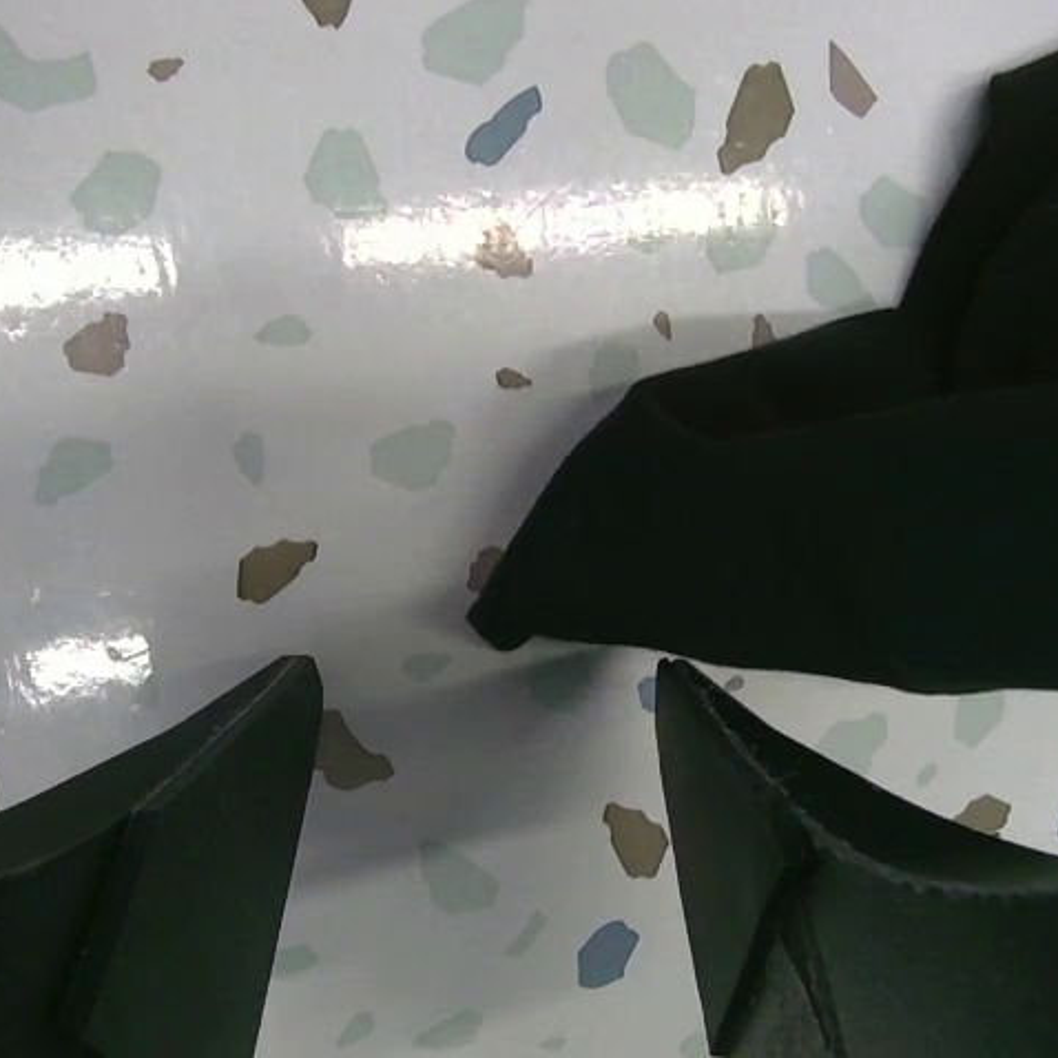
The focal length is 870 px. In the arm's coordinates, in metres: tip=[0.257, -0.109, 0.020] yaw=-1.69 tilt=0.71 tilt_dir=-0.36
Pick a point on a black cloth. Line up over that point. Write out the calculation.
Black cloth: at (952, 492)
Spot straight below the gripper: (474, 657)
Error right in the image ≈ 0.070 m
Error up in the image ≈ 0.034 m
Image right, in the arm's axes = (cos(yaw), sin(yaw)) = (cos(-1.69), sin(-1.69)) = (-0.119, -0.993)
Image up, in the arm's axes = (-sin(yaw), cos(yaw)) = (0.993, -0.119)
Move = error right × image right + error up × image up = 0.070 × (-0.119, -0.993) + 0.034 × (0.993, -0.119) = (0.025, -0.074) m
New position = tip + move = (0.257, -0.109) + (0.025, -0.074) = (0.282, -0.183) m
Distance to move = √(0.025² + (-0.074)²) = 0.078 m
Lined up already (within 0.02 m)? 0.078 ≥ 0.02, so no
